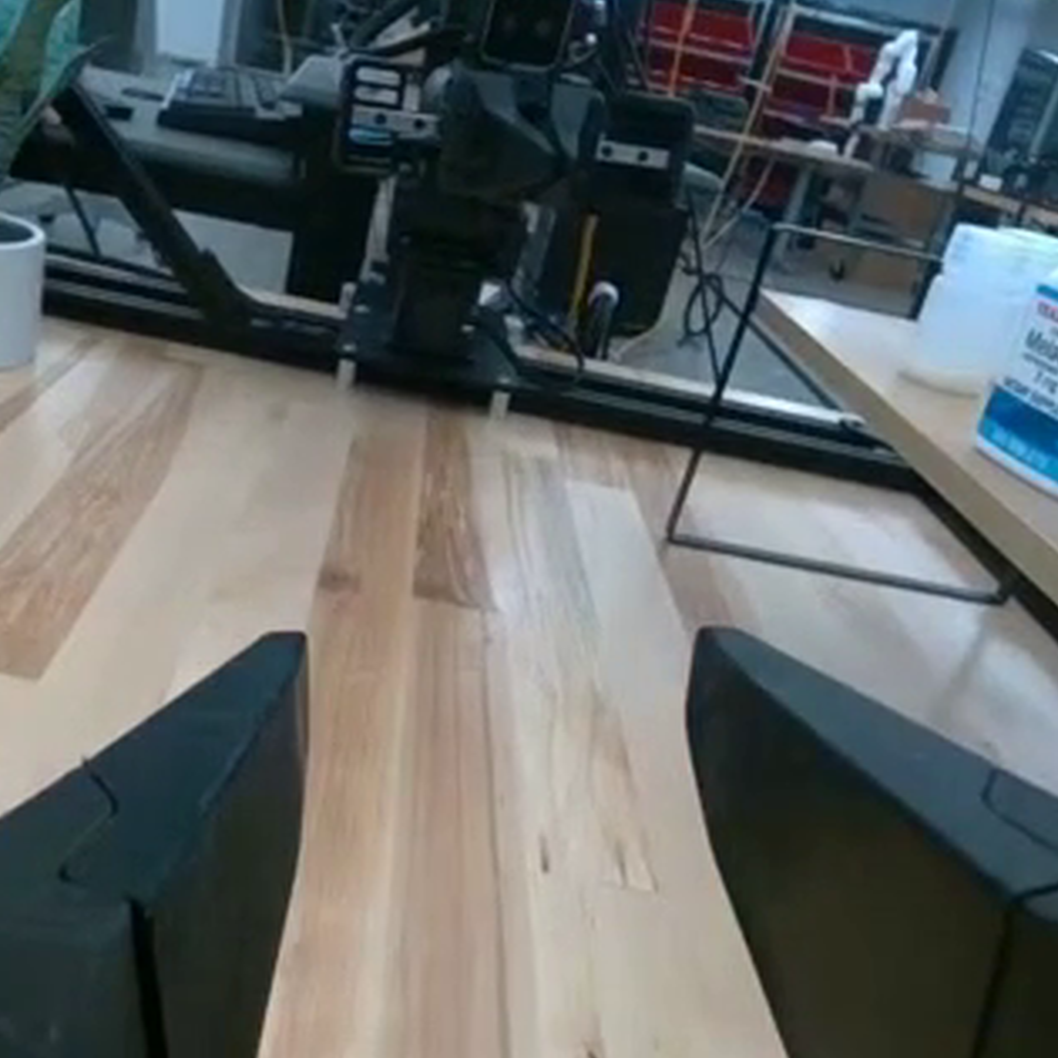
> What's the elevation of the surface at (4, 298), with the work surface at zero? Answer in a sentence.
It's 31 mm up.
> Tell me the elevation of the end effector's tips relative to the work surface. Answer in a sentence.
The drop is 181 mm.
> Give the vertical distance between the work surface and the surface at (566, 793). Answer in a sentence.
It's 0 mm up.
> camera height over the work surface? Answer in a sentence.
It's 241 mm up.
